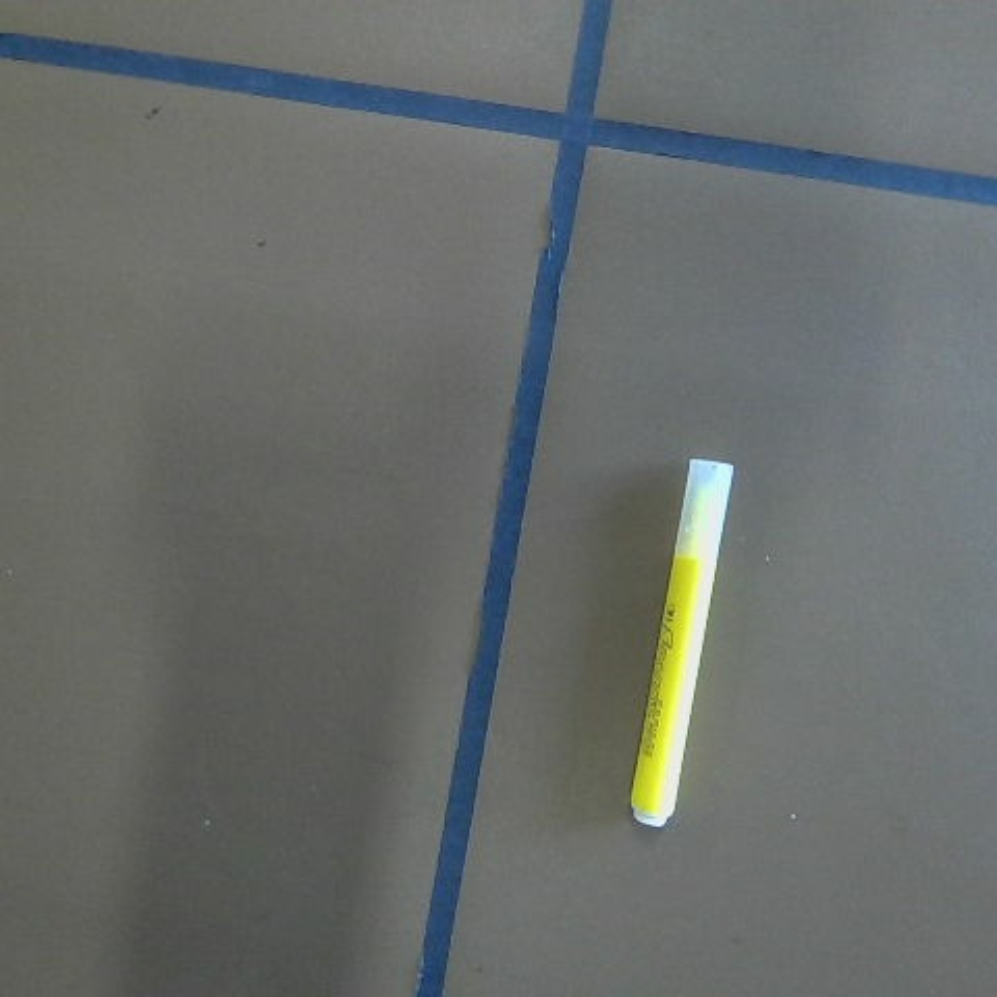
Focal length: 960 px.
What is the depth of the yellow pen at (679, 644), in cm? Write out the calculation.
Real size ≈ 13.3 cm
Edge pixels: (648, 825), (712, 461)
Size in pixels = √((712 − 648)² + (825 − 461)²) = 370 px
Distance = focal length × real size / size in pixels = 960 × 13.3 / 370 = 34.5 cm
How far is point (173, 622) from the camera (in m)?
0.363
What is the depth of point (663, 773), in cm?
34.7
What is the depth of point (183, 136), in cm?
36.3
